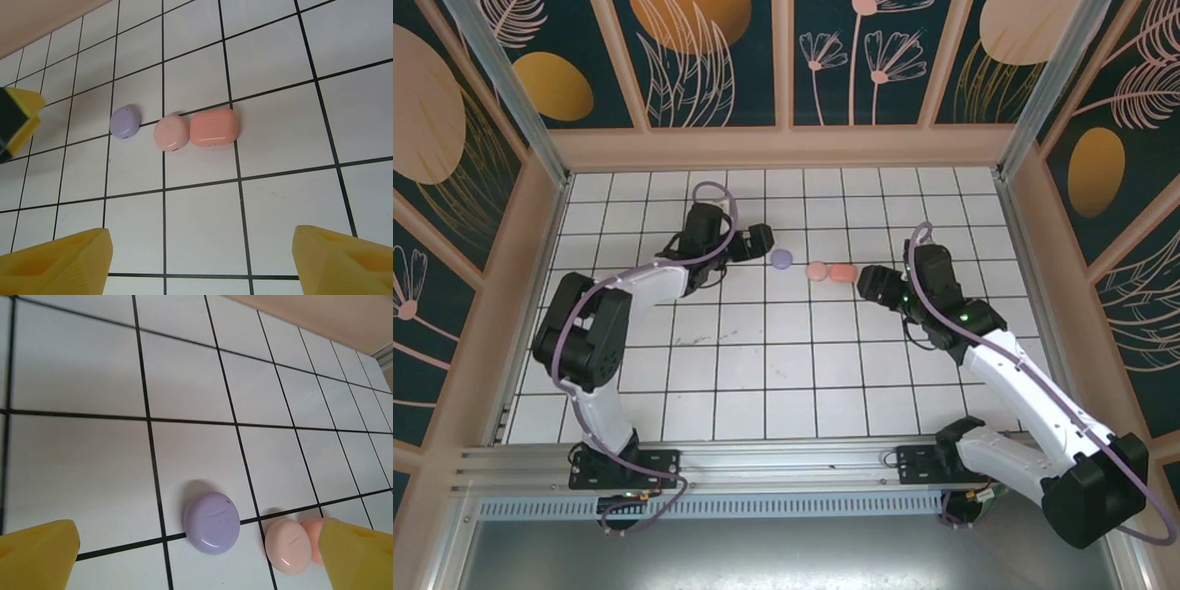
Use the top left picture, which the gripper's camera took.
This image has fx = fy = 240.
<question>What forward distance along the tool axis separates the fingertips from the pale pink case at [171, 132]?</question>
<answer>Ignoring sideways offset, the pale pink case at [171, 132] is ahead of the fingertips along the gripper's pointing direction by 21.8 cm.</answer>
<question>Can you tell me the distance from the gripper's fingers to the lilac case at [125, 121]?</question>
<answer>From the end effector fingertips to the lilac case at [125, 121] it is 29.8 cm.</answer>
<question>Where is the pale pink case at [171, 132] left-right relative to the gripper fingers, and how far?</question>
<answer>Laterally, the pale pink case at [171, 132] lies away from the gripper tips by 3.4 cm to the left.</answer>
